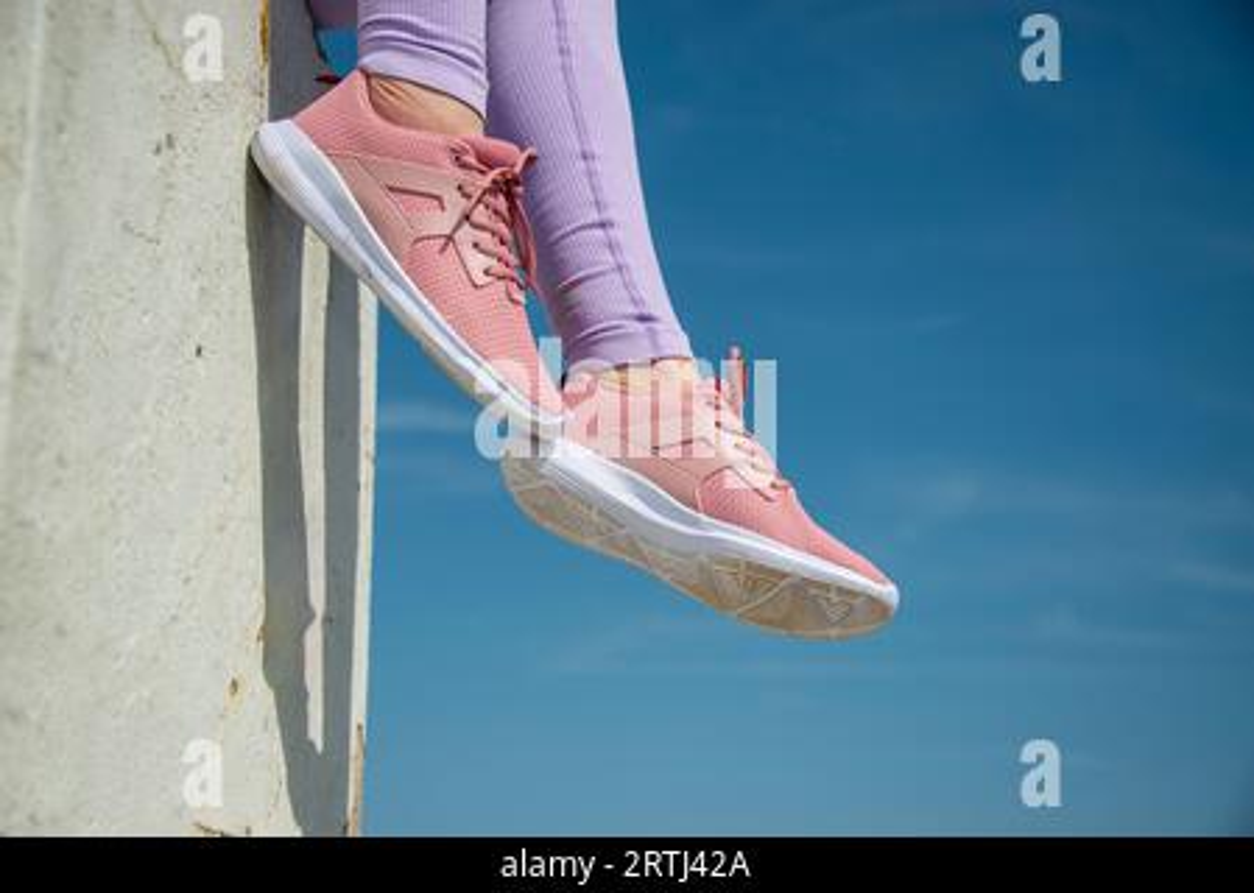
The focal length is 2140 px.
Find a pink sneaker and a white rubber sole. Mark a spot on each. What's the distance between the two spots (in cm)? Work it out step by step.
Pink sneaker: at (696, 506), depth ≈ 127.3 cm
White rubber sole: at (694, 548), depth ≈ 126.3 cm
Gap across the image ≈ 2.5 cm
Depth gap = 127.3 - 126.3 = 1.0 cm
Total distance = √(gap across the image² + depth gap²) = √(2.5² + 1.0²) = 2.7 cm
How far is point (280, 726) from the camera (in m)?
1.262
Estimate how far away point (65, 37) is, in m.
1.049
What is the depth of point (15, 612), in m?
0.994
